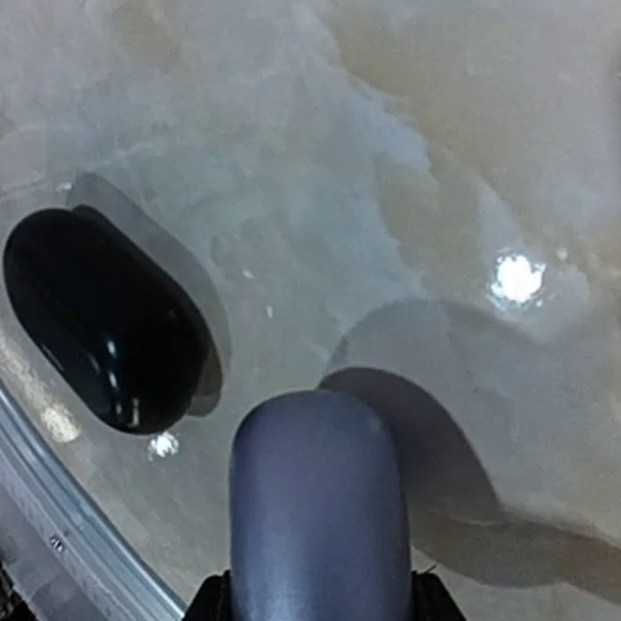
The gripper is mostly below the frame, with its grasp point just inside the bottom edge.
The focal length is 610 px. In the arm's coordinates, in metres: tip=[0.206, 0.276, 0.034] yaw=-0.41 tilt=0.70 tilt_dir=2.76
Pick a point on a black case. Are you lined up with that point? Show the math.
Black case: at (109, 320)
Spot straight below the gripper: (411, 514)
Gap right in the image ≈ -0.062 m
Gap up in the image ≈ 0.031 m
Image right, in the arm's axes = (cos(yaw), sin(yaw)) = (cos(-0.41), sin(-0.41)) = (0.917, -0.399)
Image up, in the arm's axes = (-sin(yaw), cos(yaw)) = (0.399, 0.917)
Move = gap right × image right + gap up × image up = -0.062 × (0.917, -0.399) + 0.031 × (0.399, 0.917) = (-0.044, 0.053) m
Target = tip + move = (0.206, 0.276) + (-0.044, 0.053) = (0.162, 0.329) m
Distance to move = √((-0.044)² + 0.053²) = 0.069 m
Lined up (within 0.02 m)? 0.069 ≥ 0.02, so no
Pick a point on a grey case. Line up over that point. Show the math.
Grey case: at (318, 518)
Spot straight below the gripper: (411, 514)
Gap right in the image ≈ 0.002 m
Gap up in the image ≈ 0.027 m
Image right, in the arm's axes = (cos(yaw), sin(yaw)) = (cos(-0.41), sin(-0.41)) = (0.917, -0.399)
Image up, in the arm's axes = (-sin(yaw), cos(yaw)) = (0.399, 0.917)
Move = gap right × image right + gap up × image up = 0.002 × (0.917, -0.399) + 0.027 × (0.399, 0.917) = (0.013, 0.024) m
Target = tip + move = (0.206, 0.276) + (0.013, 0.024) = (0.219, 0.300) m
Distance to move = √(0.013² + 0.024²) = 0.027 m
Already lined up (within 0.02 m)? 0.027 ≥ 0.02, so no
